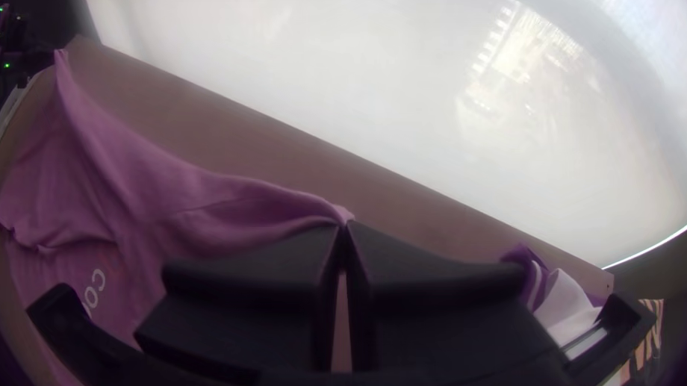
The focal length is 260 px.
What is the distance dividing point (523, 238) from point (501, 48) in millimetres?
185

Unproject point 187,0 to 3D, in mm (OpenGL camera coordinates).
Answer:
(-270, 313, -278)

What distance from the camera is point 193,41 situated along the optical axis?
249 mm

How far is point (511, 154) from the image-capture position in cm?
23.4

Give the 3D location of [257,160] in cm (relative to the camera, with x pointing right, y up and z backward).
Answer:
(-6.9, 2.6, -19.9)

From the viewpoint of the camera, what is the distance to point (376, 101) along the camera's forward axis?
0.770 feet

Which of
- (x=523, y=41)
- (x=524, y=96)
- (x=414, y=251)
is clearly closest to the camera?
(x=414, y=251)

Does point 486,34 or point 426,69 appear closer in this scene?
point 486,34

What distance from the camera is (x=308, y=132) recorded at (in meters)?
0.214

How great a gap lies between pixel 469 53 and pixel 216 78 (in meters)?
0.265

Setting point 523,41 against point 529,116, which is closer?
point 523,41

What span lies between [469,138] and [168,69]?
1.156ft

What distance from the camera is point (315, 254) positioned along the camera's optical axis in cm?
6.4

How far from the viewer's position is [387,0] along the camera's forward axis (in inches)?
7.85

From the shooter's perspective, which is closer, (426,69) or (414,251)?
(414,251)

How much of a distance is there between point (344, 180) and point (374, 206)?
3.1 cm

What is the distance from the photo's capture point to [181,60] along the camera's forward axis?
0.236 meters

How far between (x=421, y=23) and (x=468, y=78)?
75mm

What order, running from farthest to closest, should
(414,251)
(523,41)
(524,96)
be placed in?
(524,96) → (523,41) → (414,251)

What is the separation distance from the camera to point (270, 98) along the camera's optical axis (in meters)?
0.225

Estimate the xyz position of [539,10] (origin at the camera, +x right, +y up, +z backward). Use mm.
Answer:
(188, 163, -140)

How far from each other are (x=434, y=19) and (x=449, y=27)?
0.017m

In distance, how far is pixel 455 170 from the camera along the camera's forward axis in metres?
0.216
